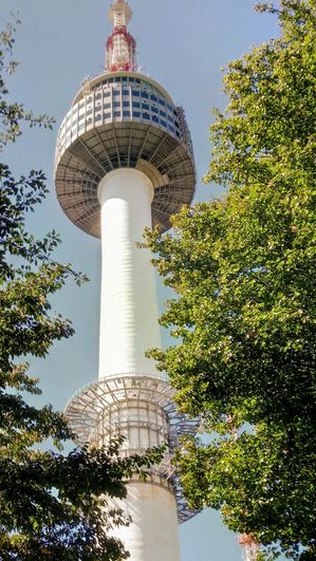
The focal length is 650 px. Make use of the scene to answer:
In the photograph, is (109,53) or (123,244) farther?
(109,53)

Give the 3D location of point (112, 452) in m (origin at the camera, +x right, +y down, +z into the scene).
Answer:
(-1.00, 3.79, 14.02)

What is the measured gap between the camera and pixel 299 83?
1727 cm

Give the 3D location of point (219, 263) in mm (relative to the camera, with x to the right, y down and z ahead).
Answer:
(1636, -436, 17611)

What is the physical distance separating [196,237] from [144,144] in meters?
49.6

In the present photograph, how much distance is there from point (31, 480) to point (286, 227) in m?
8.22

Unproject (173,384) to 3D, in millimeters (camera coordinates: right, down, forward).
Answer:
(419, 2726, 16963)

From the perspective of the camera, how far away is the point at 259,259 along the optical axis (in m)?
15.6

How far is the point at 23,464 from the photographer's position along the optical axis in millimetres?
15322

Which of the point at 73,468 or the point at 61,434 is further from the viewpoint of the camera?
the point at 61,434

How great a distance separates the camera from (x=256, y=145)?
1869cm

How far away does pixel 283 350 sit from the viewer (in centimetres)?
1385

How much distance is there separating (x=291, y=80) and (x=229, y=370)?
7832 millimetres

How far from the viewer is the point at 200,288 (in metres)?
17.2

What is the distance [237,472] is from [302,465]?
1.59 m

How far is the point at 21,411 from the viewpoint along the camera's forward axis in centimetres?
1415

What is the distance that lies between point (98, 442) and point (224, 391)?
34918 mm

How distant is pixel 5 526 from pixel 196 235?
10.1 m

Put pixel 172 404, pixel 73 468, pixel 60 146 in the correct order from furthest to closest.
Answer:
pixel 60 146 → pixel 172 404 → pixel 73 468

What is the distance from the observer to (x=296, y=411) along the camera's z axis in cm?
1433

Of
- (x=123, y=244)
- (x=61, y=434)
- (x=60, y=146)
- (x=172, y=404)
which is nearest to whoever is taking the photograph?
(x=61, y=434)

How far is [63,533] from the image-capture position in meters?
14.0

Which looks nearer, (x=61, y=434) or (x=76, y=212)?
(x=61, y=434)
